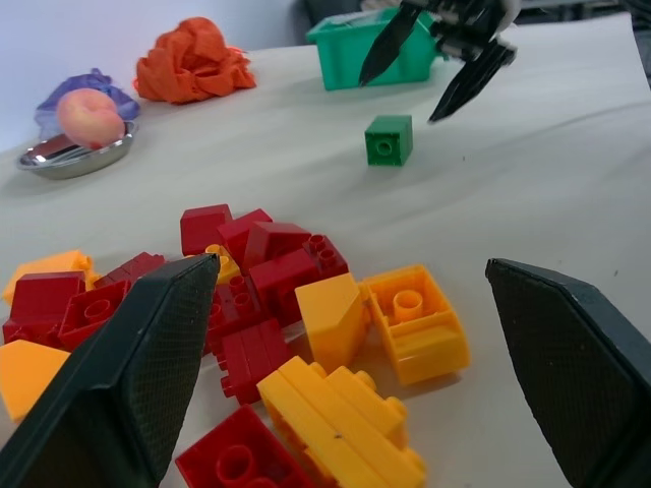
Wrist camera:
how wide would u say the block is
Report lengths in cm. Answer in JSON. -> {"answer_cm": 4.3}
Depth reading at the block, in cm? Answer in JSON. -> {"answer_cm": 33.4}
